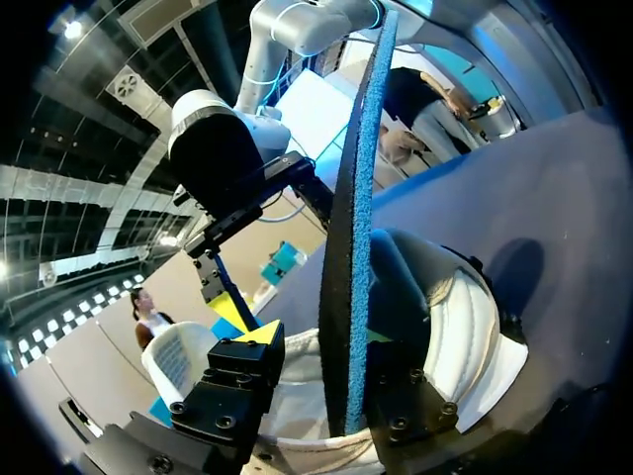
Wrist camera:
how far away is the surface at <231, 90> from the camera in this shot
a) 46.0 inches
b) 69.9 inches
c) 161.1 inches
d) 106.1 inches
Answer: c)
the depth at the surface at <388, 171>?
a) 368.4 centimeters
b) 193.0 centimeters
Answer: b)
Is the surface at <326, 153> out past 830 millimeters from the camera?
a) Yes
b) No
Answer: a)
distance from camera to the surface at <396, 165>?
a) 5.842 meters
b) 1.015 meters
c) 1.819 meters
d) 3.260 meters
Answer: c)
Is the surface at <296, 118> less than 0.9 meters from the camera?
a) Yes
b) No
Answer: b)
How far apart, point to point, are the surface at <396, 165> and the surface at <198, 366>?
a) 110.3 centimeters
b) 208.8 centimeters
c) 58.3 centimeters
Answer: b)
